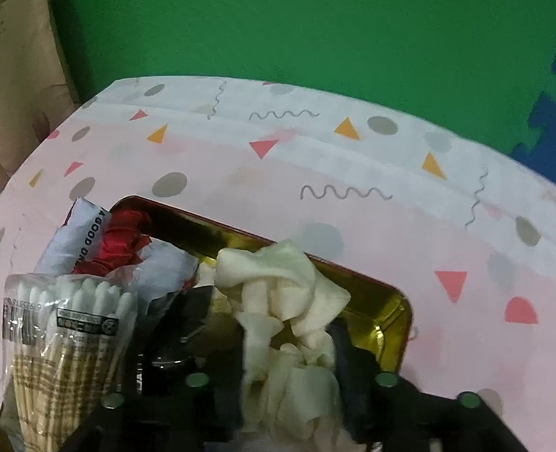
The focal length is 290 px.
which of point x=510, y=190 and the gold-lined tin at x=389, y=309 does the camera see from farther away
point x=510, y=190

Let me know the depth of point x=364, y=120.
roughly 26.5 cm

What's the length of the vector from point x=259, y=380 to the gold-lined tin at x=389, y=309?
roughly 6.7 cm

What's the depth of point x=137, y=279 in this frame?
roughly 12.6 cm

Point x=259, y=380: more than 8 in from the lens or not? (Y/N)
N

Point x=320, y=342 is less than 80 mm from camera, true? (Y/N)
N

